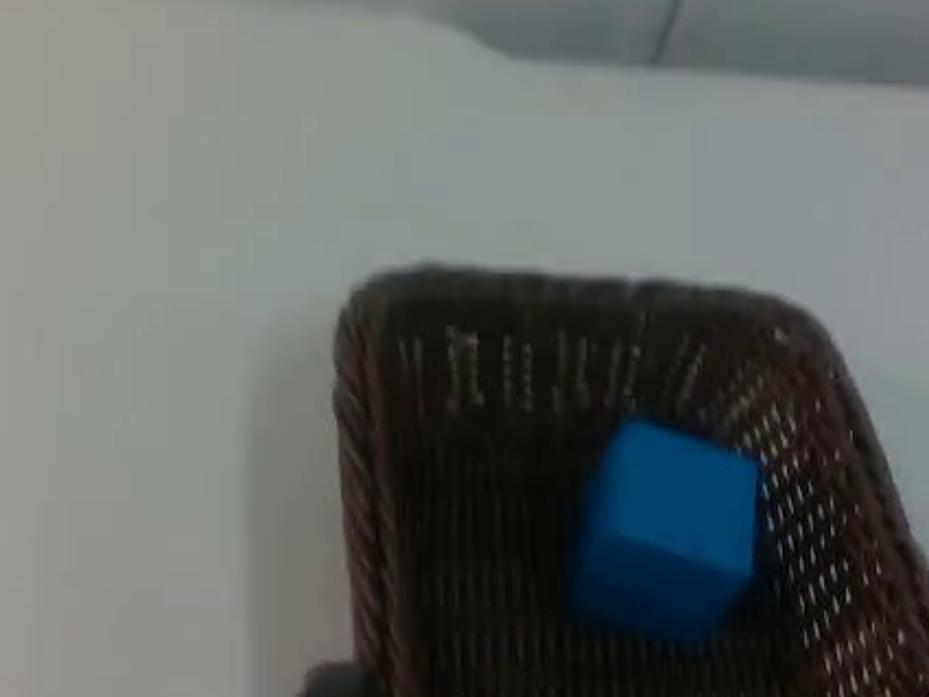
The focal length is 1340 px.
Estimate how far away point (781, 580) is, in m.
0.490
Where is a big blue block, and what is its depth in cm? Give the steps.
Position in the image: (665, 545)
Edge pixels: (638, 630), (698, 440)
Span in pixels = sqrt((698 - 638)^2 + (630 - 440)^2) = 199 px
Actual span ≈ 6.8 cm
Depth = focal length * actual span / span in pixels = 1340 * 6.8 / 199 = 45.8 cm
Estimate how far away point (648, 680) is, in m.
0.469
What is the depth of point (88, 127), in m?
0.597
